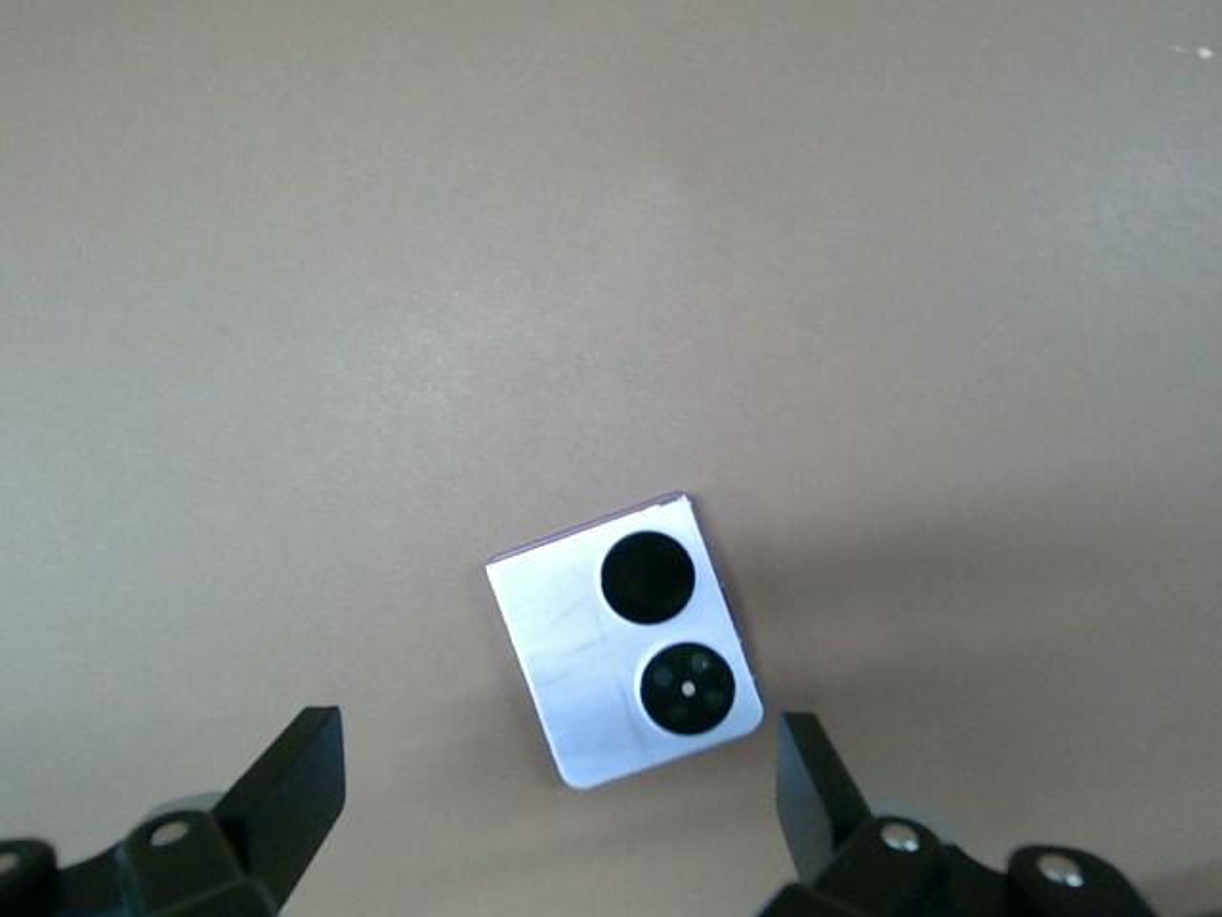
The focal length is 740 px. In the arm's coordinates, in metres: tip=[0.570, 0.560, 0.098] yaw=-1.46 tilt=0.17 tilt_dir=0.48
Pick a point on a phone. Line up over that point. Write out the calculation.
Phone: at (627, 642)
Going straight down, the gripper lands at: (597, 649)
Gap right in the picture ≈ 0.010 m
Gap up in the picture ≈ 0.002 m
Picture right, in the arm's axes = (cos(yaw), sin(yaw)) = (cos(-1.46), sin(-1.46)) = (0.111, -0.994)
Picture up, in the arm's axes = (-sin(yaw), cos(yaw)) = (0.994, 0.111)
Move = gap right × picture right + gap up × picture up = 0.010 × (0.111, -0.994) + 0.002 × (0.994, 0.111) = (0.003, -0.010) m
Target = tip + move = (0.570, 0.560) + (0.003, -0.010) = (0.573, 0.550) m
Length of the move = √(0.003² + (-0.010)²) = 0.010 m
Lined up to begin with (within 0.02 m)? 0.010 < 0.02, so yes
